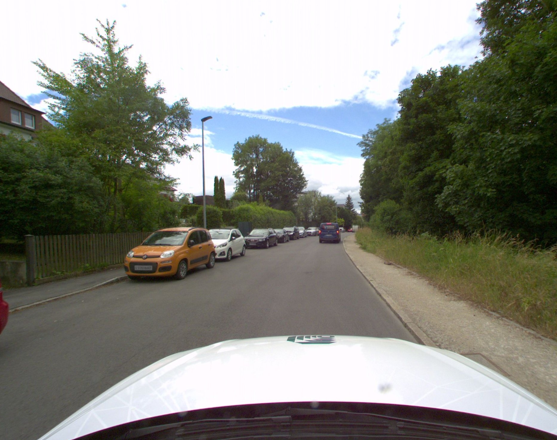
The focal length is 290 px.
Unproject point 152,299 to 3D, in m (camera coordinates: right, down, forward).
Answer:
(-2.64, 1.67, 6.47)

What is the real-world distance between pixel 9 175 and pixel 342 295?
1035cm

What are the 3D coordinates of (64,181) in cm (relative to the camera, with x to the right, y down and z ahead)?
(-695, -125, 1039)

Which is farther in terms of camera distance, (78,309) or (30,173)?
(30,173)

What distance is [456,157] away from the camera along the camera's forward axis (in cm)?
1413

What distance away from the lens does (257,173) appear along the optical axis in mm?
53679

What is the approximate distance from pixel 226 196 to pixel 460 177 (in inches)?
1078

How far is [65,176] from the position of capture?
10459 millimetres

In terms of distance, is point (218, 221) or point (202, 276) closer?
point (202, 276)

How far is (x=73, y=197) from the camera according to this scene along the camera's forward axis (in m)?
10.9

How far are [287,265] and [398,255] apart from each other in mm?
4241

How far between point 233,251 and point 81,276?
19.3 feet

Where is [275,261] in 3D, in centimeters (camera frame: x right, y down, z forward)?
(-8, 183, 1308)

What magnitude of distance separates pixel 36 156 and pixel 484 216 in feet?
50.7

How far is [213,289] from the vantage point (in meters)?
7.19

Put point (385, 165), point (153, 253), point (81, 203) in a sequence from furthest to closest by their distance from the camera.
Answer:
point (385, 165) > point (81, 203) > point (153, 253)

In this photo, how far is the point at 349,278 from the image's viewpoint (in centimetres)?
824

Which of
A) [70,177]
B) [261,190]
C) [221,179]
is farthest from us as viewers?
[261,190]

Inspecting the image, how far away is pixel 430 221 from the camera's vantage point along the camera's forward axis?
1575 centimetres

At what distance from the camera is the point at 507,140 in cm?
800

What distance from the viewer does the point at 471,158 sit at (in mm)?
12041

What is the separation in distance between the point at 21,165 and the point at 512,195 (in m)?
15.9

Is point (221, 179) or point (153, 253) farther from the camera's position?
point (221, 179)
